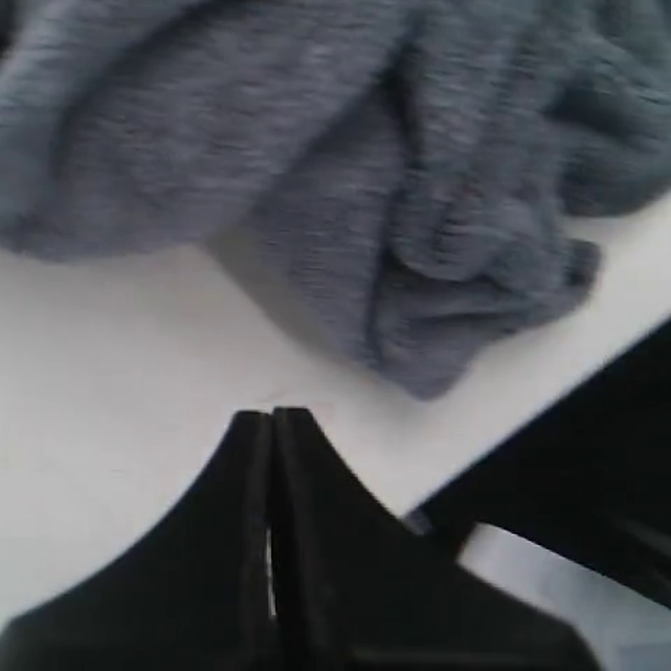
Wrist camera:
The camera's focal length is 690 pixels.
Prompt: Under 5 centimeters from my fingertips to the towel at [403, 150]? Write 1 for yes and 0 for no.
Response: 0

